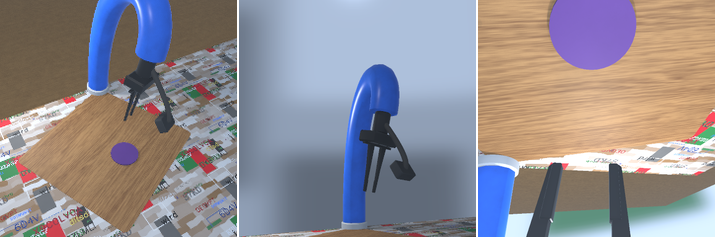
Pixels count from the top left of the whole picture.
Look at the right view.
For the coaster near (592, 31) and pixel (587, 172), whose distance to the camera is larger?
1) the coaster near (592, 31)
2) pixel (587, 172)
2)
Judge whether pixel (600, 7) lies more than 13 centimeters away from the camera.
1) No
2) Yes
2)
Assess if pixel (508, 84) is at a larger distance from the camera than pixel (591, 142).
1) Yes
2) No
2)
For my depth test, please say which of pixel (612, 138) and pixel (503, 103) is the farther object.
1) pixel (503, 103)
2) pixel (612, 138)
2)
what is distance of pixel (652, 119) to the camera
1) 19.2 centimeters
2) 6.6 centimeters
3) 11.3 centimeters
4) 32.9 centimeters
4)
How far is pixel (652, 119) located from pixel (612, 138)?
1) 4.3 centimeters
2) 6.1 centimeters
3) 8.7 centimeters
4) 3.0 centimeters
3)
